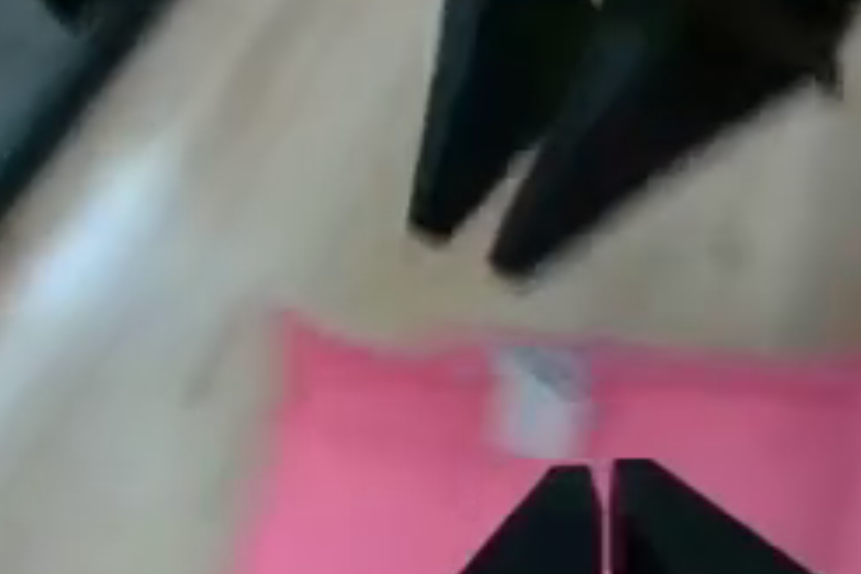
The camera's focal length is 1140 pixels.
### Give your best guess for how wide the white tag at (540, 397) is. [millimetres]
25 millimetres

